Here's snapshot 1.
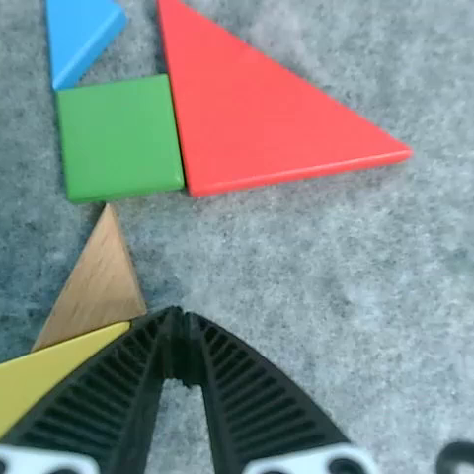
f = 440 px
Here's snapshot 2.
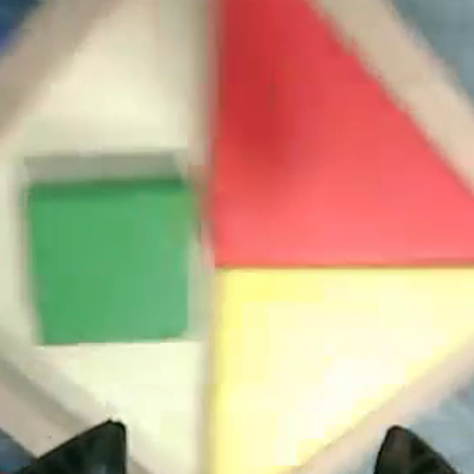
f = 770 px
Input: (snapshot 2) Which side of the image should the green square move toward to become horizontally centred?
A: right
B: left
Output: A
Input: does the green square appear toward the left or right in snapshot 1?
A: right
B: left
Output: B
